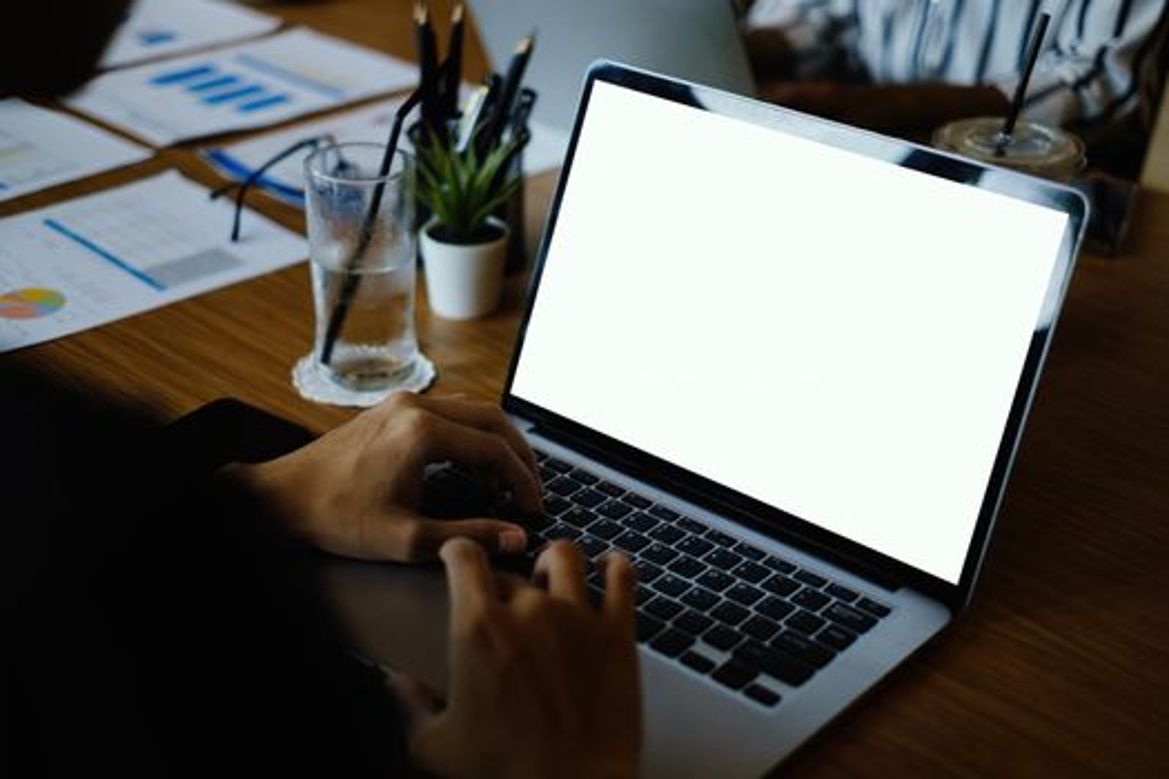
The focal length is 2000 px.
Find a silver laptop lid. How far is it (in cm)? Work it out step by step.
Location: (793, 319)
Edges: (553, 212), (1020, 417)
Size in pixels = sqrt((1020 - 553)**2 + (417 - 212)**2) = 510 px
Real size ~ 26.6 cm
Distance from the camera = focal length * real size / size in pixels = 2000 * 26.6 / 510 = 104.3 cm
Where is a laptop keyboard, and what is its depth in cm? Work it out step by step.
Location: (706, 586)
Edges: (546, 497), (836, 657)
Size in pixels = sqrt((836 - 546)**2 + (657 - 497)**2) = 331 px
Real size ~ 16.5 cm
Distance from the camera = focal length * real size / size in pixels = 2000 * 16.5 / 331 = 99.7 cm
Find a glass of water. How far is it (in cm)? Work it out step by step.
Location: (361, 277)
Edges: (359, 143), (364, 406)
Size in pixels = sqrt((364 - 359)**2 + (406 - 143)**2) = 263 px
Real size ~ 15.8 cm
Distance from the camera = focal length * real size / size in pixels = 2000 * 15.8 / 263 = 120.2 cm
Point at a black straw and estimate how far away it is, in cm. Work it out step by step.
Location: (366, 230)
Edges: (323, 361), (415, 90)
Size in pixels = sqrt((415 - 323)**2 + (361 - 90)**2) = 286 px
Real size ~ 17.2 cm
Distance from the camera = focal length * real size / size in pixels = 2000 * 17.2 / 286 = 120.3 cm
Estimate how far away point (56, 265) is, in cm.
129.8
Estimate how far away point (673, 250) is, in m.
1.087
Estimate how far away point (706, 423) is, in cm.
106.5
